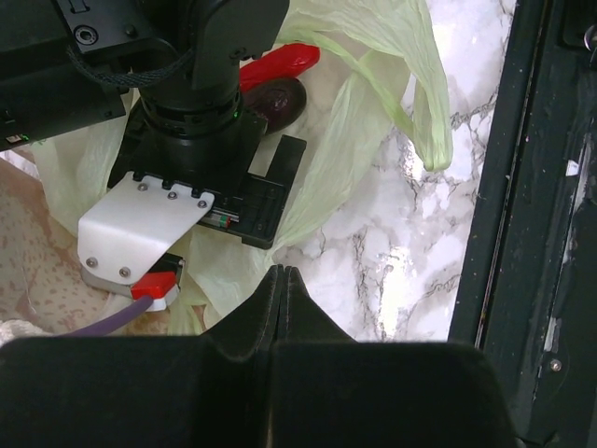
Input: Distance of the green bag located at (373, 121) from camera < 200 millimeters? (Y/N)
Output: N
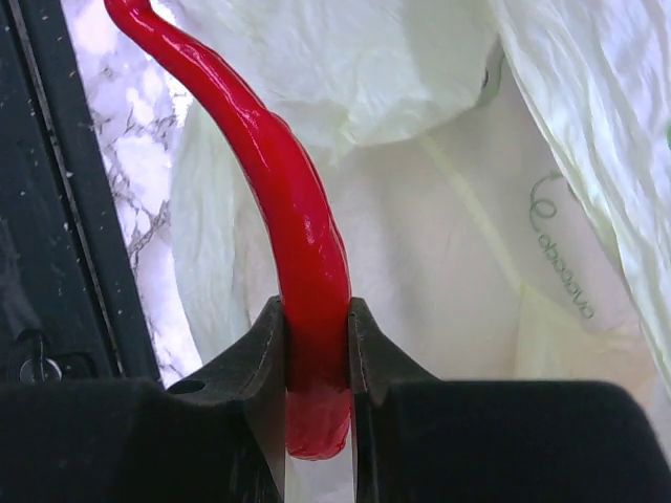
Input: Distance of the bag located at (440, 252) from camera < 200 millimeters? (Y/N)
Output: N
